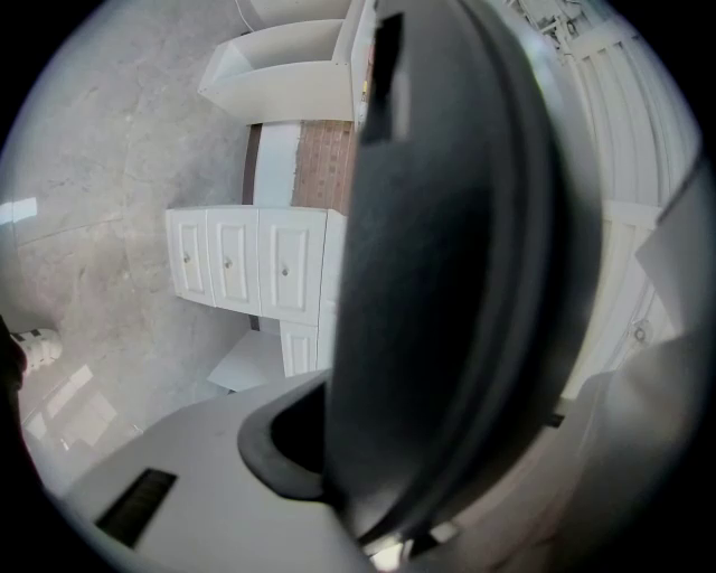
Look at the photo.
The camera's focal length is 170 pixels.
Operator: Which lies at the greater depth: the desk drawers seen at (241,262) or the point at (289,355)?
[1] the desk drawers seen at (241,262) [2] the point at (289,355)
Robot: [2] the point at (289,355)
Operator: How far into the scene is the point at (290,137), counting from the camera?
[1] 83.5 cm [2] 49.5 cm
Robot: [1] 83.5 cm
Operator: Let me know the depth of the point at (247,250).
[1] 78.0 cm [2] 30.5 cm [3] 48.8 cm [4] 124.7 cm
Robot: [3] 48.8 cm
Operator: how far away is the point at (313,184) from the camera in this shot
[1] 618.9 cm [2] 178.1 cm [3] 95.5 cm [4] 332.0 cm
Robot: [3] 95.5 cm
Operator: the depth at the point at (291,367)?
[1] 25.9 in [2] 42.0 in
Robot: [1] 25.9 in
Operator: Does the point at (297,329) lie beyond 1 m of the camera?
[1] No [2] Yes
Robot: [1] No
